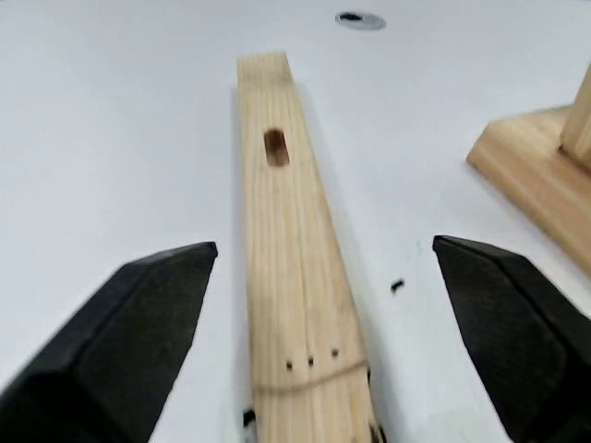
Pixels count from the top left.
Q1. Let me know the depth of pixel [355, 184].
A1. Around 16.7 centimeters.

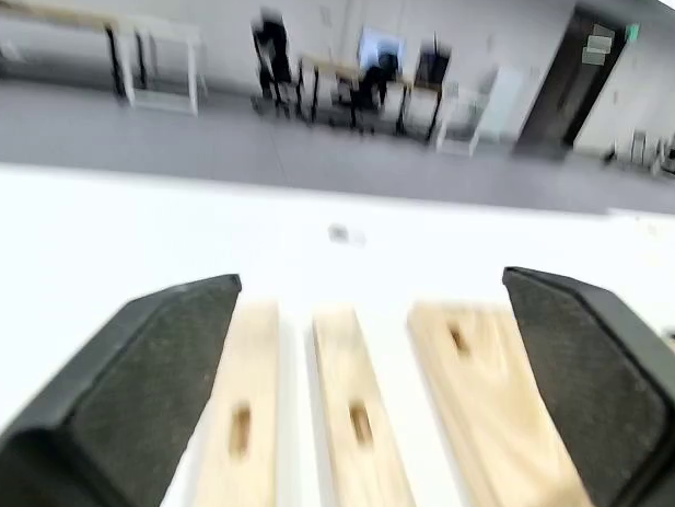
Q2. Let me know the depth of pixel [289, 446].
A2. Around 20.0 centimeters.

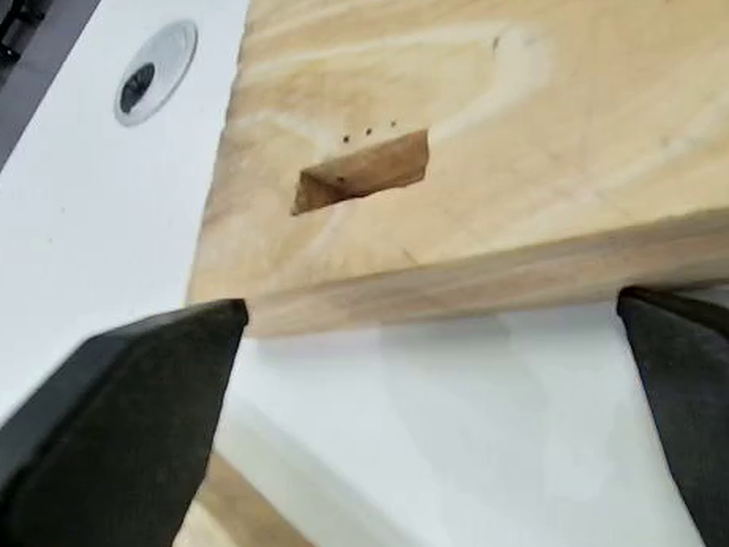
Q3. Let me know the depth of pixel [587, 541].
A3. Around 8.6 centimeters.

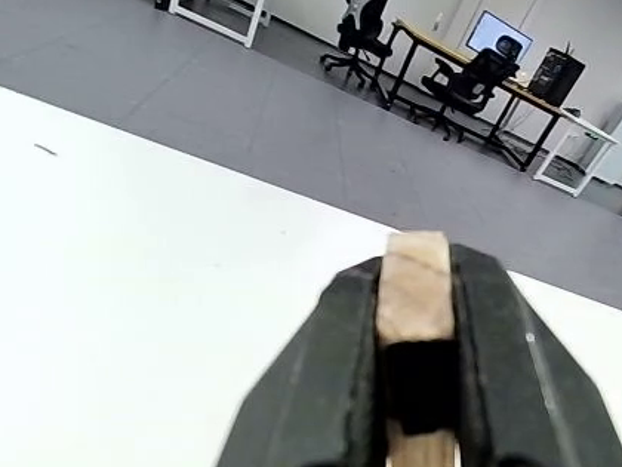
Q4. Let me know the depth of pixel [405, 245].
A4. Around 8.4 centimeters.

